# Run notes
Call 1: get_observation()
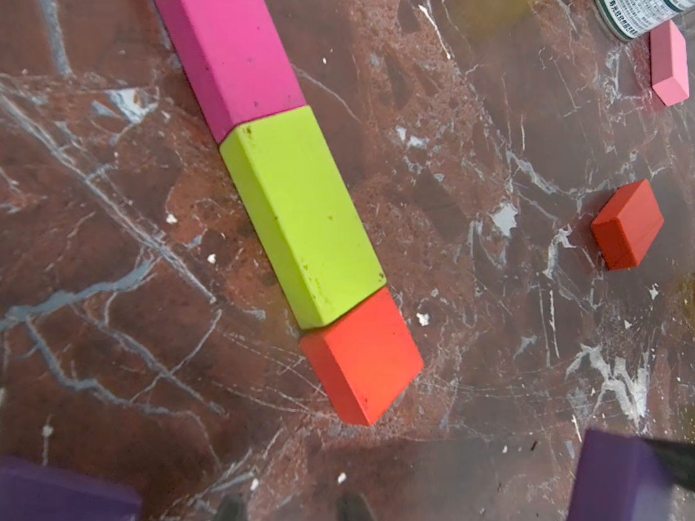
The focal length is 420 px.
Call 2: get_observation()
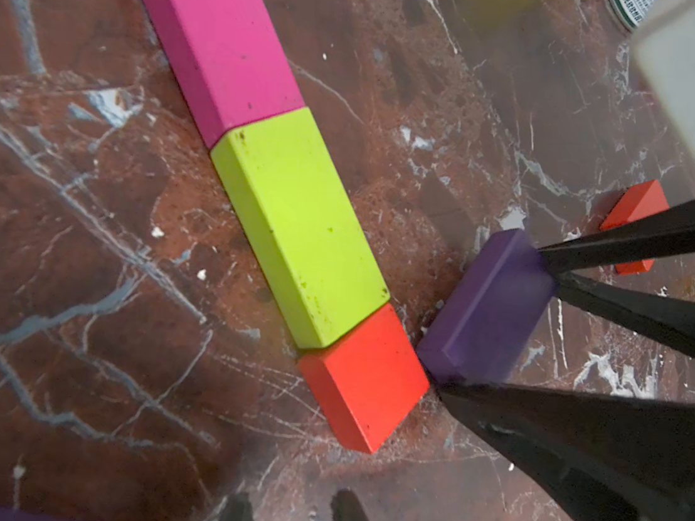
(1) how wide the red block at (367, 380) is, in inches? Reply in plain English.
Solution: Maybe 1.3in.
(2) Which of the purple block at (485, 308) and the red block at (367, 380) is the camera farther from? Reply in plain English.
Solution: I think the purple block.
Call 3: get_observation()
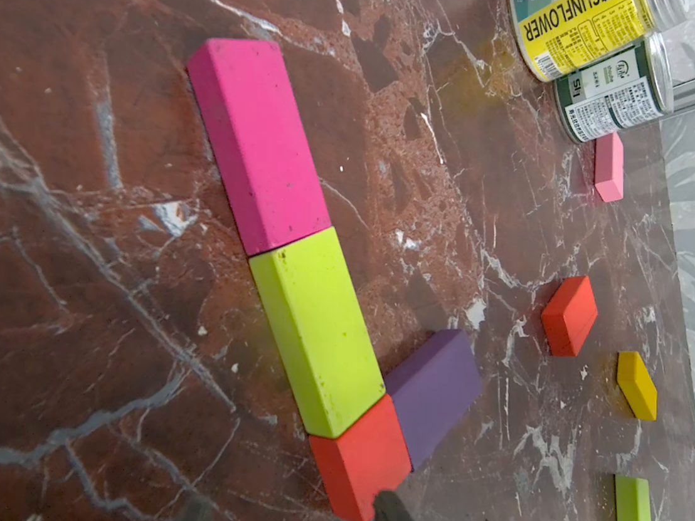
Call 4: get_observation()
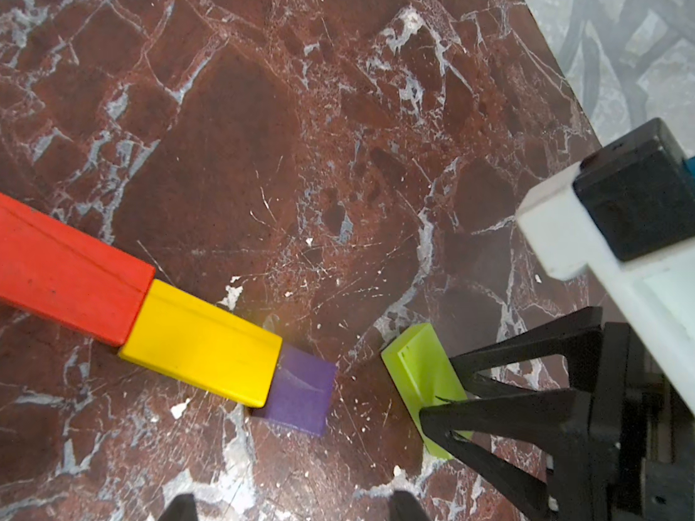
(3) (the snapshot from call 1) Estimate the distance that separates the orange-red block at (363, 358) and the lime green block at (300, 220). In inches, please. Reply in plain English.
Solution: I get 1.7in.
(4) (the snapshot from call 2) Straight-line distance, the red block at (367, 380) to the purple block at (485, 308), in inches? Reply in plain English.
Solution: roughly 2.2in
